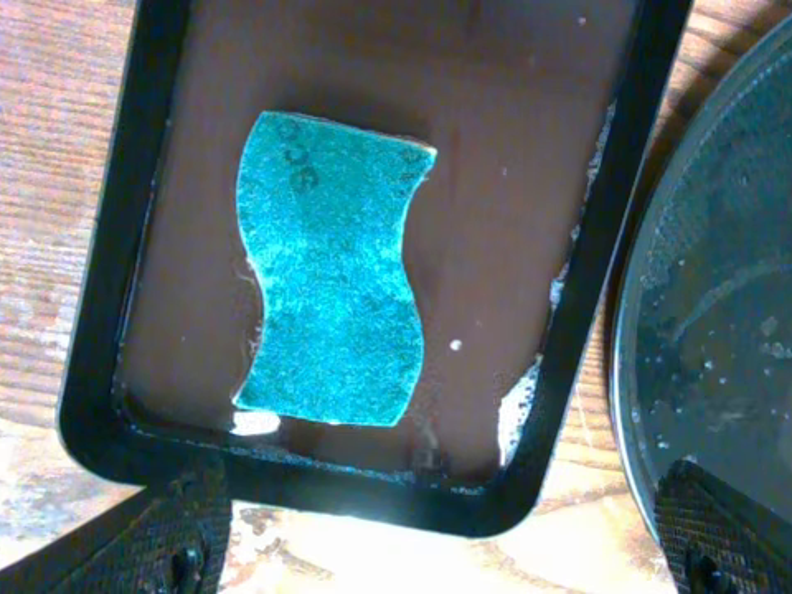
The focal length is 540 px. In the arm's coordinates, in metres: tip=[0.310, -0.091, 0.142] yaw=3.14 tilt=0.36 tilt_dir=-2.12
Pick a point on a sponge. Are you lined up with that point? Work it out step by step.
Sponge: pixel (332, 175)
Spot straight below the gripper: (379, 328)
Offset right in the image ≈ -0.018 m
Offset up in the image ≈ 0.064 m
Image right, in the arm's axes = (cos(yaw), sin(yaw)) = (cos(3.14), sin(3.14)) = (-1.000, 0.002)
Image up, in the arm's axes = (-sin(yaw), cos(yaw)) = (-0.002, -1.000)
Move = offset right × image right + offset up × image up = -0.018 × (-1.000, 0.002) + 0.064 × (-0.002, -1.000) = (0.018, -0.064) m
Target = tip + move = (0.310, -0.091) + (0.018, -0.064) = (0.328, -0.155) m
Distance to move = √(0.018² + (-0.064)²) = 0.066 m
Lined up (within 0.02 m)? 0.066 ≥ 0.02, so no
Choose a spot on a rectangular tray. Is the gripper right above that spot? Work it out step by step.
Rectangular tray: pixel (146, 405)
Spot straight below the gripper: (379, 328)
Offset right in the image ≈ -0.098 m
Offset up in the image ≈ -0.031 m
Image right, in the arm's axes = (cos(yaw), sin(yaw)) = (cos(3.14), sin(3.14)) = (-1.000, 0.002)
Image up, in the arm's axes = (-sin(yaw), cos(yaw)) = (-0.002, -1.000)
Move = offset right × image right + offset up × image up = -0.098 × (-1.000, 0.002) + (-0.031) × (-0.002, -1.000) = (0.098, 0.031) m
Target = tip + move = (0.310, -0.091) + (0.098, 0.031) = (0.408, -0.060) m
Distance to move = √(0.098² + 0.031²) = 0.103 m
Lined up (within 0.02 m)? 0.103 ≥ 0.02, so no
